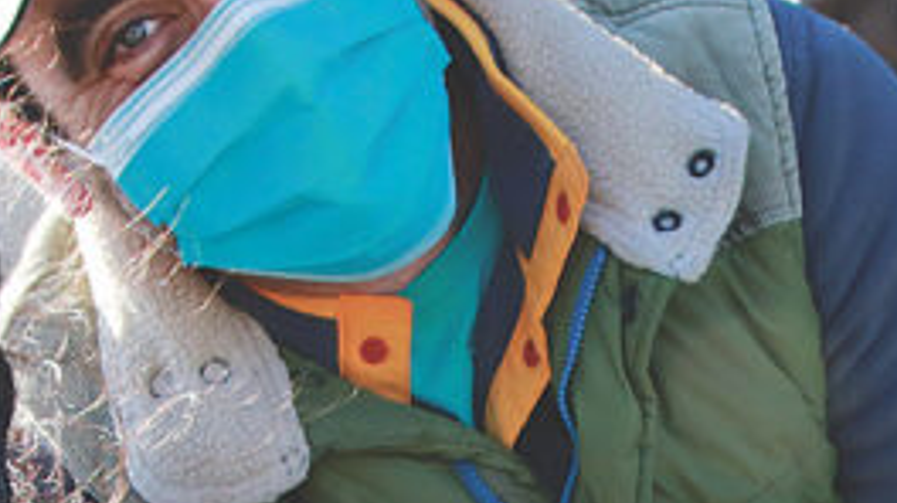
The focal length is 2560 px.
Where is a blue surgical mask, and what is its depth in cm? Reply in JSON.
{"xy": [297, 127], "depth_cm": 95.1}
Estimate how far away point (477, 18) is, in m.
1.02
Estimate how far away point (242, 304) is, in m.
1.01
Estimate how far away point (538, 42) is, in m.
1.00
